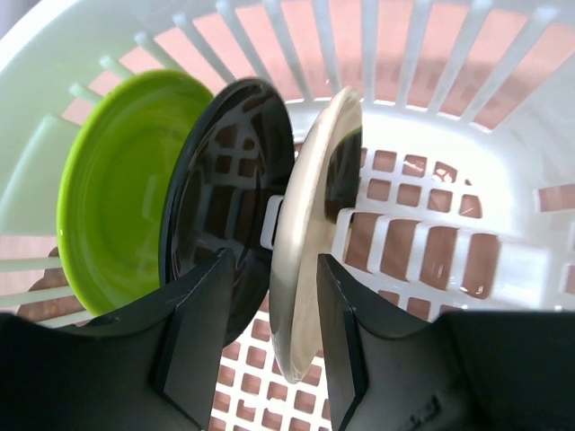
The green plate at [112, 197] and the black plate at [225, 171] differ in distance from the gripper's fingertips, and the closer object is the black plate.
Carrying the dish rack at [409, 55] to the green plate at [112, 197] means a horizontal move to the left in the frame.
The vertical direction in the picture that takes the dish rack at [409, 55] to the black plate at [225, 171] is down.
